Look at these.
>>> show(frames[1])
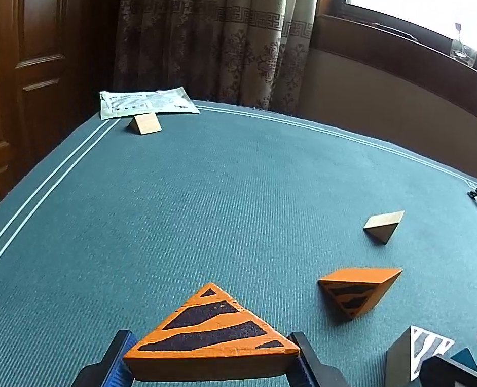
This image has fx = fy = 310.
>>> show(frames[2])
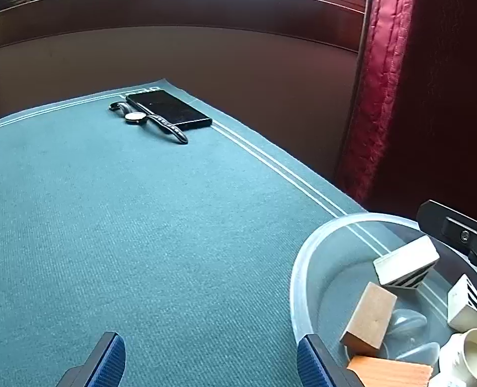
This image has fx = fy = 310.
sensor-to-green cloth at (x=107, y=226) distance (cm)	24.9
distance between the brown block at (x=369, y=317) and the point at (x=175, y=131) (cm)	31.0
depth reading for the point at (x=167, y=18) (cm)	64.5
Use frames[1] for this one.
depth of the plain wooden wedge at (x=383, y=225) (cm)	26.8
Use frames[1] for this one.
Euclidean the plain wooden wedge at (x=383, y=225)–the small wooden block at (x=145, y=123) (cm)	30.0
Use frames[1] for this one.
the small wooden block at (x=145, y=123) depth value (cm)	38.1
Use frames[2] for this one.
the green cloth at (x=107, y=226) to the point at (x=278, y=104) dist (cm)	61.9
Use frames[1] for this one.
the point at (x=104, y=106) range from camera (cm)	43.7
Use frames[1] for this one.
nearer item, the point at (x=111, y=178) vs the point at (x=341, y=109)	point at (x=111, y=178)
